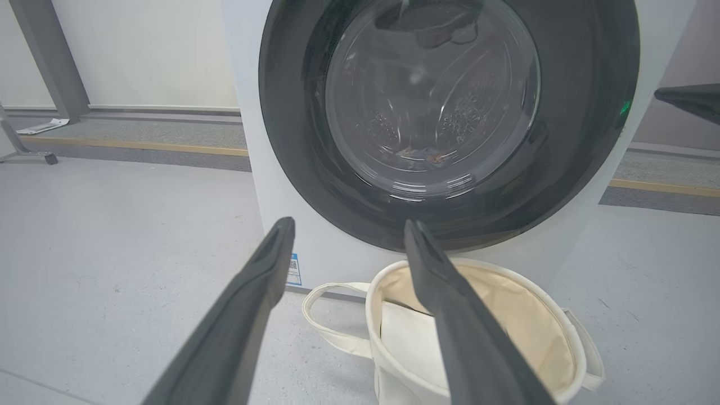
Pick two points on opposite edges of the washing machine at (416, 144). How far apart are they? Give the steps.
Physical span ≈ 60.1 cm
Endpoints: (247, 144), (628, 144)
Span in the image = 628 − 247 = 381 px
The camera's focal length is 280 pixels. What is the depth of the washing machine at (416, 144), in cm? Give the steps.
Depth = focal length × physical span / span in the image = 280 × 60.1 / 381 = 44.2 cm
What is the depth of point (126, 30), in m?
1.395
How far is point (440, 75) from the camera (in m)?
0.419
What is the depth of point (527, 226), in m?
0.425
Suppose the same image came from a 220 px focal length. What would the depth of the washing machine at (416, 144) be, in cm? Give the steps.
Depth = focal length × physical span / span in the image = 220 × 60.1 / 381 = 34.7 cm
